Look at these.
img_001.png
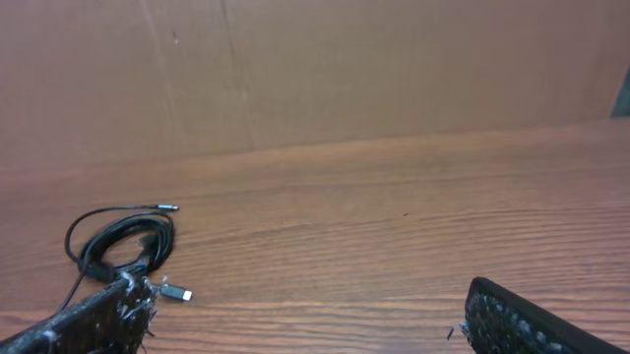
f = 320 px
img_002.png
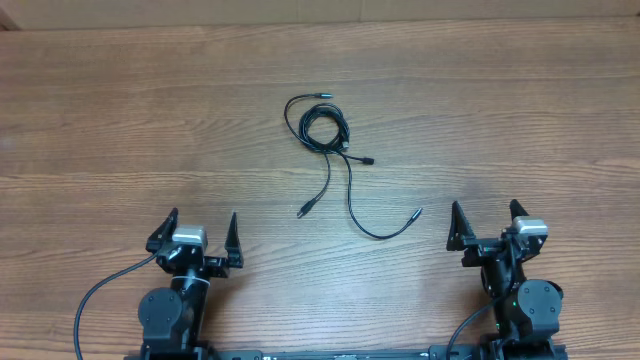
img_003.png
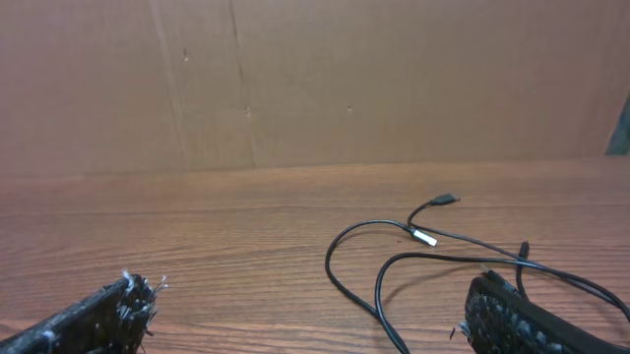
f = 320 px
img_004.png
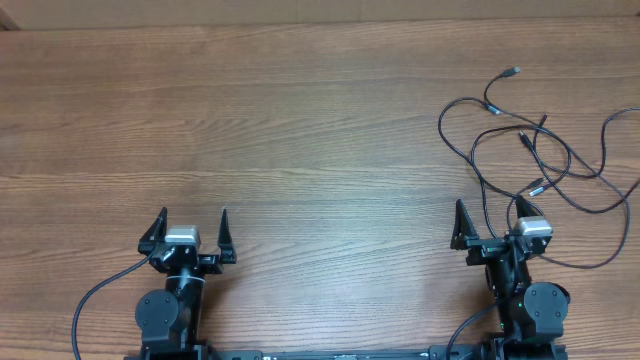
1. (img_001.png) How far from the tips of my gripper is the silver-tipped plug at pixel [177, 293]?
About 28.6 cm.
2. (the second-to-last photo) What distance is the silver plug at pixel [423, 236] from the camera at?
About 40.3 cm.
